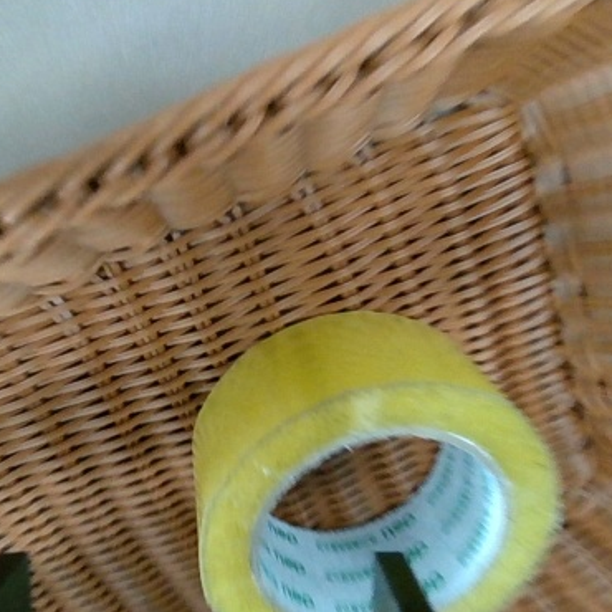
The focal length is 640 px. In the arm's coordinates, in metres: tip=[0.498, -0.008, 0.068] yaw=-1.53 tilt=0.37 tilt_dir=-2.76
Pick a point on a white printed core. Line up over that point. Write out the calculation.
White printed core: at (473, 525)
Going straight down, the gripper lands at: (196, 511)
Error right in the image ≈ 0.092 m
Error up in the image ≈ -0.026 m
Image right, in the arm's axes = (cos(yaw), sin(yaw)) = (cos(-1.53), sin(-1.53)) = (0.041, -0.999)
Image up, in the arm's axes = (-sin(yaw), cos(yaw)) = (0.999, 0.041)
Move = error right × image right + error up × image up = 0.092 × (0.041, -0.999) + (-0.026) × (0.999, 0.041) = (-0.022, -0.093) m
Goal = tip + move = (0.498, -0.008) + (-0.022, -0.093) = (0.476, -0.101) m
Distance to move = √((-0.022)² + (-0.093)²) = 0.096 m
Lined up to begin with (within 0.02 m)? 0.096 ≥ 0.02, so no
